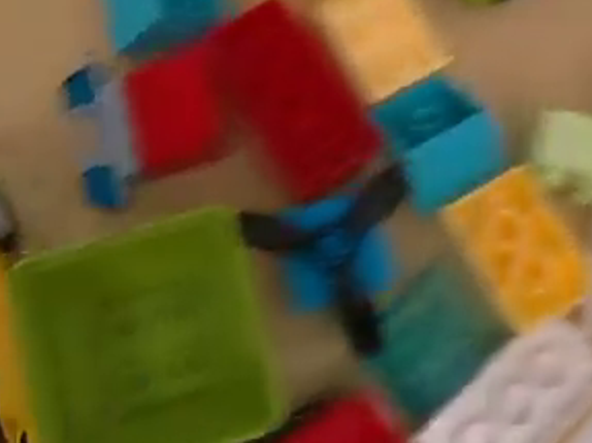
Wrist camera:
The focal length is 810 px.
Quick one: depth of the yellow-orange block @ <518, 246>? 0.26 m
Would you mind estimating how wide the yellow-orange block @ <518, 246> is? 0.04 m
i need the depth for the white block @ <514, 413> 0.26 m
